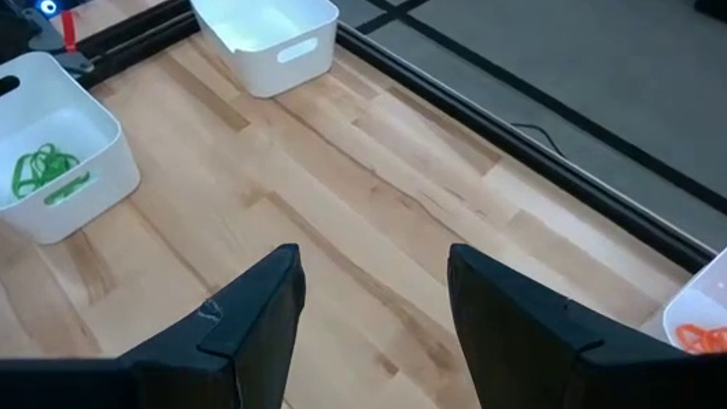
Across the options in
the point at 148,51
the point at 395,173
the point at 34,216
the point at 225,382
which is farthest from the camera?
the point at 148,51

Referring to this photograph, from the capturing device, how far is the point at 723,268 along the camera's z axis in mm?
408

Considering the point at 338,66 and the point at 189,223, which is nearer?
the point at 189,223

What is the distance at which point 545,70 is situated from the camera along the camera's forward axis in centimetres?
187.9

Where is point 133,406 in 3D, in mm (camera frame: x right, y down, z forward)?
(-18, 16, 34)

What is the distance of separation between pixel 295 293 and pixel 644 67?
225.7 centimetres

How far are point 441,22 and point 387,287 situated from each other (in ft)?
6.19

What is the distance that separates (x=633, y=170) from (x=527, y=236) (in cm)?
137.9

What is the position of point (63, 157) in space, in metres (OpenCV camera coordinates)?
(-0.341, -0.054, 0.487)

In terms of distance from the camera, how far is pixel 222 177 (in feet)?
1.63

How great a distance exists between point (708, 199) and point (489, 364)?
185.0cm

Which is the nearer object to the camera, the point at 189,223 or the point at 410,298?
the point at 410,298

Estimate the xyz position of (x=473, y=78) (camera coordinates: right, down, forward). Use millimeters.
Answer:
(449, -514, 1838)

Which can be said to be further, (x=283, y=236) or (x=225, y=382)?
(x=283, y=236)

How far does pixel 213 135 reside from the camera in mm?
531

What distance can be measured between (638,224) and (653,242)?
22mm

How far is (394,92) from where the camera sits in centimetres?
58.2

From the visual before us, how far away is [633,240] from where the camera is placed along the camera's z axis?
47.5 cm

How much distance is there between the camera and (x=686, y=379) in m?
0.05

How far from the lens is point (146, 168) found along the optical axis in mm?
499

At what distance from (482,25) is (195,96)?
1795mm

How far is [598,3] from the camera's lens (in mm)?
2163

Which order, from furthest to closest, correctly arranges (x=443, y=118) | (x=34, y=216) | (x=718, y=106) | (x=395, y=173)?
(x=718, y=106), (x=443, y=118), (x=395, y=173), (x=34, y=216)
